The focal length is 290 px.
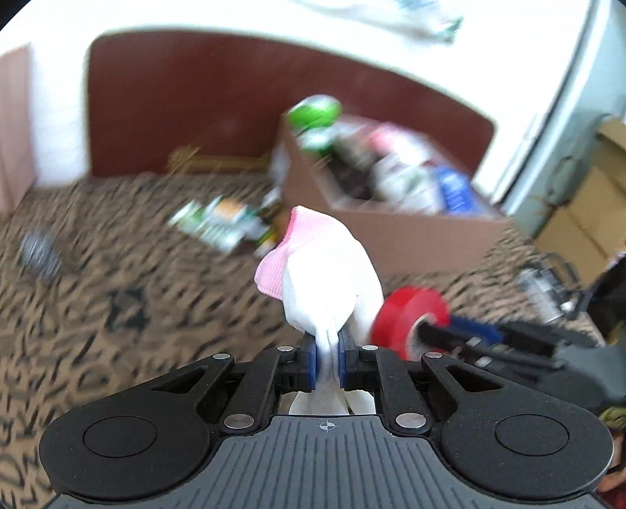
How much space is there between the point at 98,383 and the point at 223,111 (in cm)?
41.9

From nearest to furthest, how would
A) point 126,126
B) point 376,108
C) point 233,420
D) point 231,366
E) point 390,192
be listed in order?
point 233,420 → point 231,366 → point 390,192 → point 126,126 → point 376,108

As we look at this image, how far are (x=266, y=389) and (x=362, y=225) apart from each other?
24.6 cm

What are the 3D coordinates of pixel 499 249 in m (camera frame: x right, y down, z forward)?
(0.391, -0.036, 0.570)

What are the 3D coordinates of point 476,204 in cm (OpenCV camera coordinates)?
(25.3, -10.2, 43.1)

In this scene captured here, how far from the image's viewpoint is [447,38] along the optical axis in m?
0.379

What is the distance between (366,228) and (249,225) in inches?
5.09

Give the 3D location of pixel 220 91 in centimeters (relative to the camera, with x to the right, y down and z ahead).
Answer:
(-16.3, -27.4, 38.0)

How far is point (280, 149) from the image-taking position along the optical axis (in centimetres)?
42.3

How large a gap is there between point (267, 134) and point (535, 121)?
0.805 meters

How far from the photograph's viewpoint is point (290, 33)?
362 mm

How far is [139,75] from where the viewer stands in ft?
1.009

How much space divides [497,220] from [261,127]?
40.3 centimetres

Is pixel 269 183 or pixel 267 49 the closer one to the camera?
pixel 267 49

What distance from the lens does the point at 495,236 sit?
0.397 meters

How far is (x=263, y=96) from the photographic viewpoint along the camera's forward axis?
1.342ft

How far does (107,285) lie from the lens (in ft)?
0.840

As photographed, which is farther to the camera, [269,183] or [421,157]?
[269,183]

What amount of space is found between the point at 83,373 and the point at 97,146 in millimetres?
381

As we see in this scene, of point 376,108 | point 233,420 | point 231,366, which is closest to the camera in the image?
point 233,420

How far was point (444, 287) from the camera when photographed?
421mm

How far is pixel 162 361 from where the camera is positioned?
8.90 inches

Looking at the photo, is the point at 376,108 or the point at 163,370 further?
the point at 376,108
